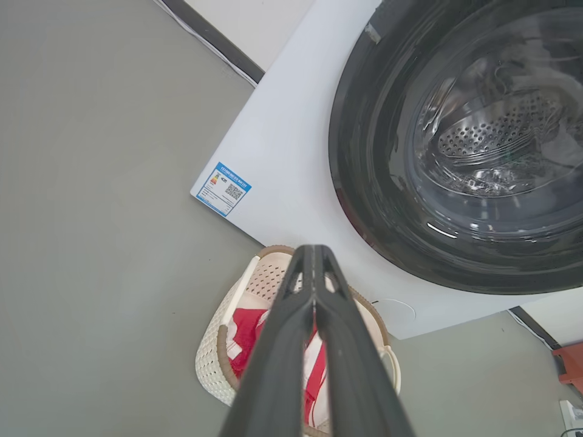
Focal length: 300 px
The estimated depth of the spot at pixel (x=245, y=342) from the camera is 18.9 inches.
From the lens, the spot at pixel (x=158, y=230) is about 21.7 inches away.
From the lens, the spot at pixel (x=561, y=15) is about 10.9 inches away.
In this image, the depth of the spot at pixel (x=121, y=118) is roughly 24.8 inches.
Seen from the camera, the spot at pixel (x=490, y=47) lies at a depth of 12.7 inches.
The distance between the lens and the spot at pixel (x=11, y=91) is 20.8 inches.
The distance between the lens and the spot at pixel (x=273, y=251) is 19.6 inches.
